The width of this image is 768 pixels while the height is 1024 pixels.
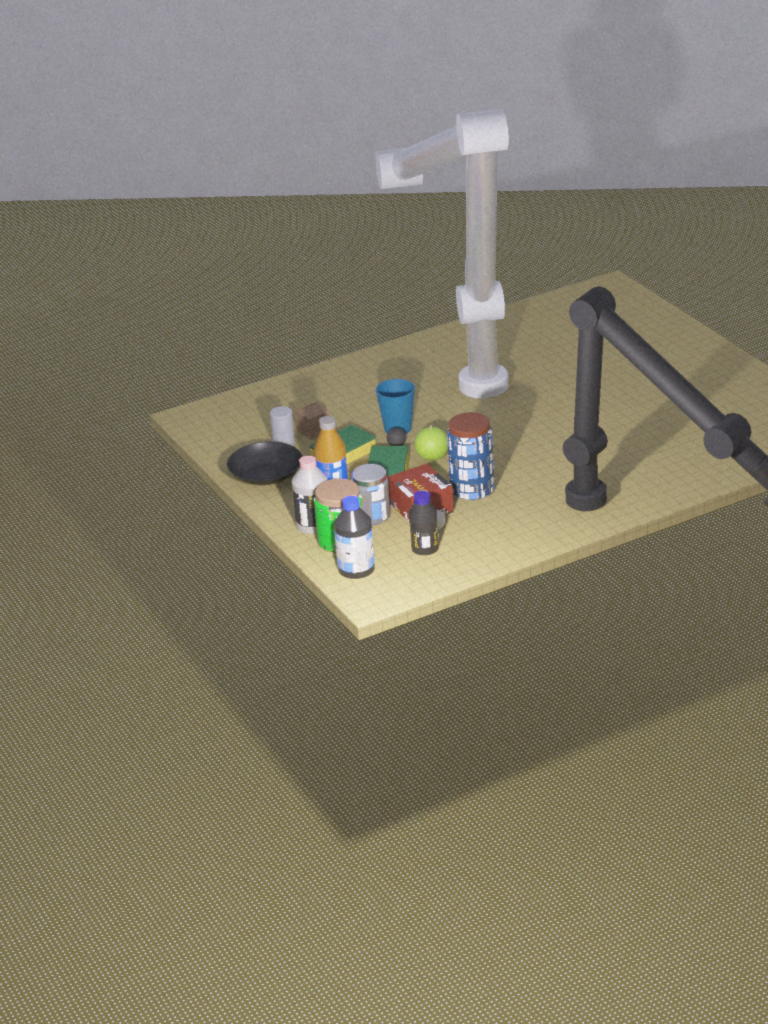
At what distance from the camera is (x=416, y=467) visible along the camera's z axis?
4265mm

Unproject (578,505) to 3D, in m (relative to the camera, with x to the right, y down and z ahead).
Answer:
(0.369, -0.012, 4.202)

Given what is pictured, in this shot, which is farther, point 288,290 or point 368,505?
point 288,290

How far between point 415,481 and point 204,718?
1.192 metres

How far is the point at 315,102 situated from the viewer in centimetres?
750.1

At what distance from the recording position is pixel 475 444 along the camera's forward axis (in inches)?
165.33

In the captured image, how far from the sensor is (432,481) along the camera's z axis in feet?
13.837

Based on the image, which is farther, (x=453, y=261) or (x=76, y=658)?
(x=453, y=261)

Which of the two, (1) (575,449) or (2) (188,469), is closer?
(1) (575,449)

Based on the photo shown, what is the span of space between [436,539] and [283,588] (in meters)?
1.549

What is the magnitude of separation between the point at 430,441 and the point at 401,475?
0.152 metres

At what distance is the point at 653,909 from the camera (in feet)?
14.851

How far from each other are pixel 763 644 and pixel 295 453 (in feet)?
4.767

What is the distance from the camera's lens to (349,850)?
15.554 feet

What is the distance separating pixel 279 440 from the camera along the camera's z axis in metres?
4.470

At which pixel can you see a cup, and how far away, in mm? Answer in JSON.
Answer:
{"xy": [396, 404], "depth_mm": 4448}

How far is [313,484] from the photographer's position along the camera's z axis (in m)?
4.152

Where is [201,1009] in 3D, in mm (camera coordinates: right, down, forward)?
(-359, 980, 4365)

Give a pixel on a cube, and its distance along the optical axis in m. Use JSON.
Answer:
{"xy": [310, 419], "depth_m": 4.481}
